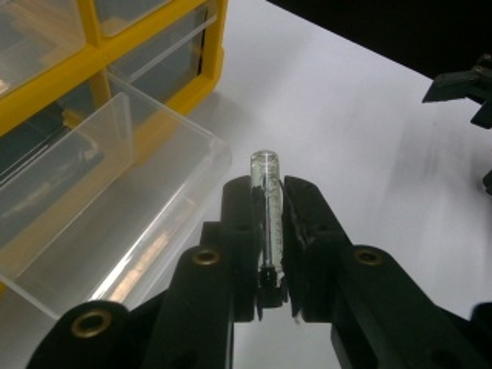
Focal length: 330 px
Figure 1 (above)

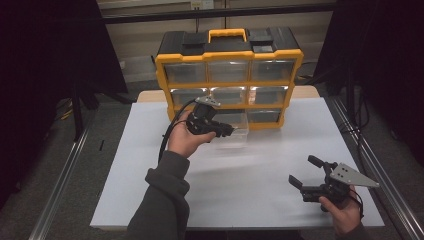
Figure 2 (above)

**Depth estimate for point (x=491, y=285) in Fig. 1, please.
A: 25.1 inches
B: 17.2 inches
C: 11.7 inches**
C

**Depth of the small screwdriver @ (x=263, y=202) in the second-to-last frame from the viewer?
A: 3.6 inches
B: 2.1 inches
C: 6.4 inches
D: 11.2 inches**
A

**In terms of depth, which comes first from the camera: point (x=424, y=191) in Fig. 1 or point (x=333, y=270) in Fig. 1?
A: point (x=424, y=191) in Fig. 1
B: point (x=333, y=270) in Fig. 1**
B

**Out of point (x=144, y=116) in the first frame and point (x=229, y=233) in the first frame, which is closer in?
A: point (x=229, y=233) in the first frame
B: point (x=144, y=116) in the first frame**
A

